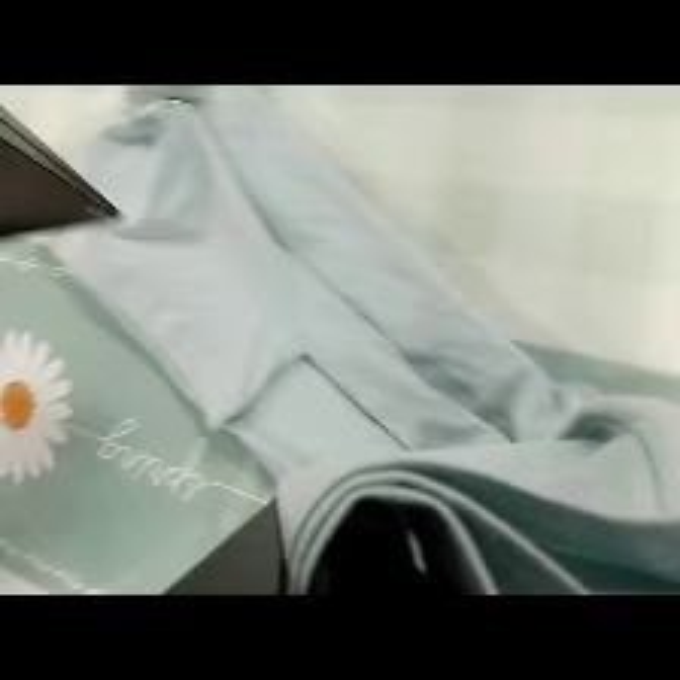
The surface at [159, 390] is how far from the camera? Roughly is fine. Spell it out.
four hundred fifty-seven millimetres

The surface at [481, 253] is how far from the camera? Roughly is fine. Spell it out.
three hundred eighty-one millimetres

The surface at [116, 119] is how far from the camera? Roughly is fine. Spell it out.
five hundred thirteen millimetres

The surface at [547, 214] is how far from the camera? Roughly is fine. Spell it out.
three hundred sixty-five millimetres

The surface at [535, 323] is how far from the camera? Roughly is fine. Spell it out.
three hundred sixty-seven millimetres

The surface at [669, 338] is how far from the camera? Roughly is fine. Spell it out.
three hundred thirty-eight millimetres

